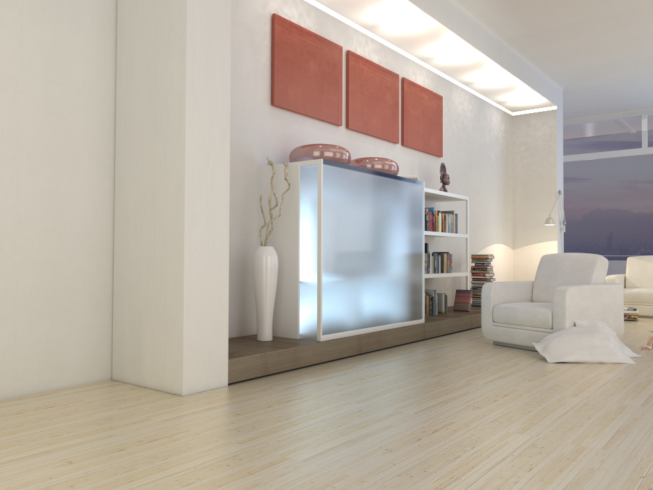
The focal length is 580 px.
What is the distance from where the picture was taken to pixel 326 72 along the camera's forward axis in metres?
5.58

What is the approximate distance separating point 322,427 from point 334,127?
359 centimetres

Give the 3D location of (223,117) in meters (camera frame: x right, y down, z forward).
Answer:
(-0.64, -0.79, 3.62)

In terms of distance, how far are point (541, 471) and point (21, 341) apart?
282cm

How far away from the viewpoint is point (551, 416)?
297 centimetres

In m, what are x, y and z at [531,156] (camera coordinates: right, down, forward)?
(3.35, -1.44, 9.52)

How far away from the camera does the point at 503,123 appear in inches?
370

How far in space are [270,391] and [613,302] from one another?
332 cm

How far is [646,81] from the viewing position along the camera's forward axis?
9.13 meters

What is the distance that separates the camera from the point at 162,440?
255 centimetres

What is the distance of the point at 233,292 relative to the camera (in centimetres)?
464

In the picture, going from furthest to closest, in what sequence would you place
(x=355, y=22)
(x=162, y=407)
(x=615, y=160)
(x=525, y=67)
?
(x=615, y=160), (x=525, y=67), (x=355, y=22), (x=162, y=407)

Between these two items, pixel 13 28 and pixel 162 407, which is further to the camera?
pixel 13 28

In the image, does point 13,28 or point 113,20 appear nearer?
point 13,28

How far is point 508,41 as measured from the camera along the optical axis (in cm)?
746

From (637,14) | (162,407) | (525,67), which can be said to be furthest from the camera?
(525,67)

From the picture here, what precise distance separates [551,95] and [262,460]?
27.5 ft

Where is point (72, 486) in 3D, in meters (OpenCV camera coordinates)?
(-0.89, 0.84, 2.03)

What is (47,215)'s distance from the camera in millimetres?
3467

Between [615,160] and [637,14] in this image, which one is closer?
[637,14]

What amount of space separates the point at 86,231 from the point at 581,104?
9537mm

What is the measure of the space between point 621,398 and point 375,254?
226 centimetres

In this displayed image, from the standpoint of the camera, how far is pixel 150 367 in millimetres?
3541
